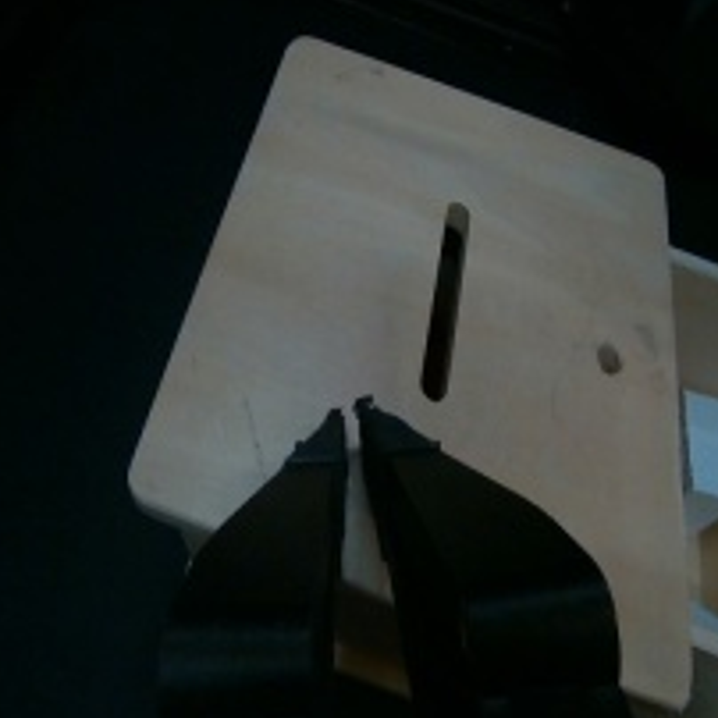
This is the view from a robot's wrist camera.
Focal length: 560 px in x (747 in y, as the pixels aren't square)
[INFO] depth reading for the casing at pixel x=424, y=264: 16.4 cm
[INFO] pixel x=143, y=44 distance from lens: 34.3 cm
[INFO] pixel x=694, y=542 depth: 26.0 cm
